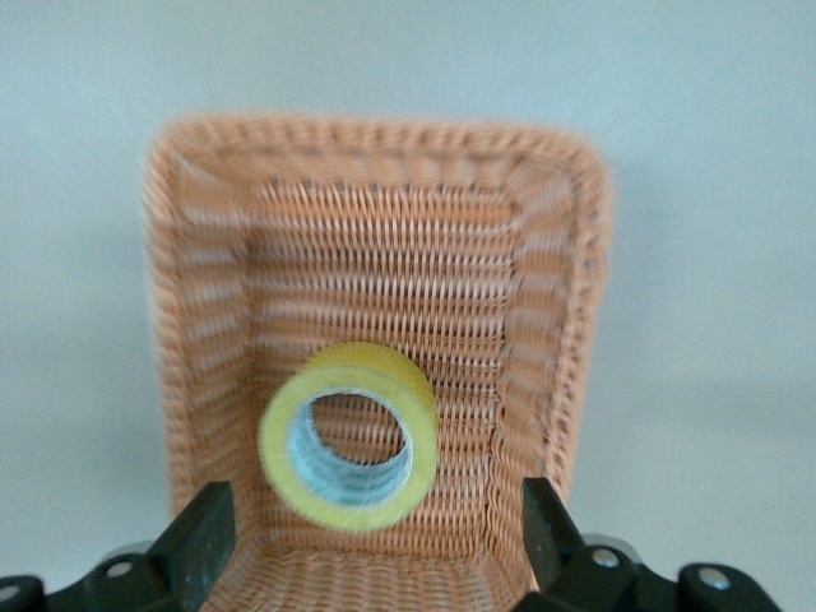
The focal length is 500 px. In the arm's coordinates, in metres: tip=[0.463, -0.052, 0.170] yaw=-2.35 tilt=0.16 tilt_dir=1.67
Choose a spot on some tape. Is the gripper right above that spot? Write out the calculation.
Tape: at (347, 437)
Going straight down, the gripper lands at: (418, 336)
Gap right in the picture ≈ -0.053 m
Gap up in the picture ≈ -0.077 m
Picture right, in the arm's axes = (cos(yaw), sin(yaw)) = (cos(-2.35), sin(-2.35)) = (-0.703, -0.711)
Picture up, in the arm's axes = (-sin(yaw), cos(yaw)) = (0.711, -0.703)
Move = gap right × picture right + gap up × picture up = -0.053 × (-0.703, -0.711) + (-0.077) × (0.711, -0.703) = (-0.017, 0.092) m
Target = tip + move = (0.463, -0.052) + (-0.017, 0.092) = (0.446, 0.040) m
Distance to move = √((-0.017)² + 0.092²) = 0.094 m
Lined up (within 0.02 m)? 0.094 ≥ 0.02, so no
